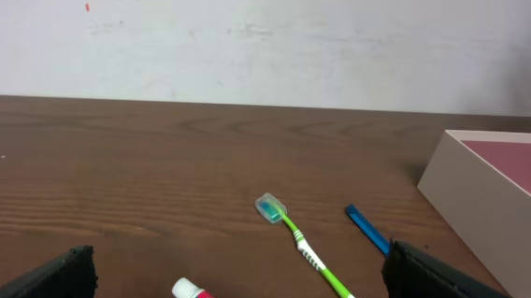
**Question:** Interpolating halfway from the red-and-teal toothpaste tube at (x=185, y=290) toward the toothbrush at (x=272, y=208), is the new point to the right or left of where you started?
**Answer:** Right

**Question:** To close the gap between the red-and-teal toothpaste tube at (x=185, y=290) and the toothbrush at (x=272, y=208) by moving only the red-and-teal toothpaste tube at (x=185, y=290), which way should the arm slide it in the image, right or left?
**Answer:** Right

